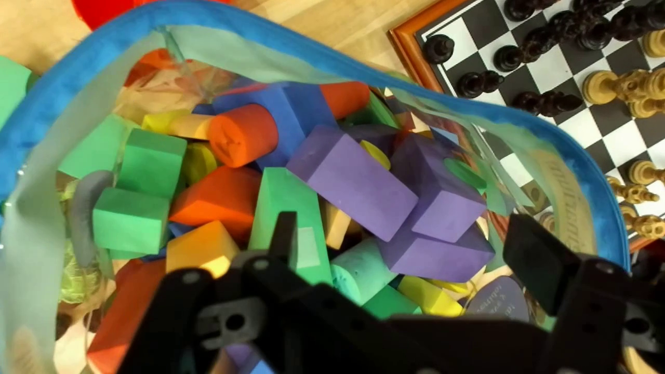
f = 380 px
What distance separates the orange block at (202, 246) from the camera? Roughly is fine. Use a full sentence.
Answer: Along the camera's viewing axis, the orange block at (202, 246) is 241 millimetres out.
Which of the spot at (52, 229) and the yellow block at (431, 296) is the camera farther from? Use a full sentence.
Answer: Of the spot at (52, 229) and the yellow block at (431, 296), the camera is farther from the yellow block at (431, 296).
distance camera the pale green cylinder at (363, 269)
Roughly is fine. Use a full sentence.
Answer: Seen from the camera, the pale green cylinder at (363, 269) lies at a depth of 261 millimetres.
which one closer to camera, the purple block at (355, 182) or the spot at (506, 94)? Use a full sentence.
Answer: Of the purple block at (355, 182) and the spot at (506, 94), the camera is closer to the purple block at (355, 182).
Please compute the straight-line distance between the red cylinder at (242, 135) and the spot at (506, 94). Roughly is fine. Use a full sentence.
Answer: Going straight from the red cylinder at (242, 135) to the spot at (506, 94) covers 310 millimetres.
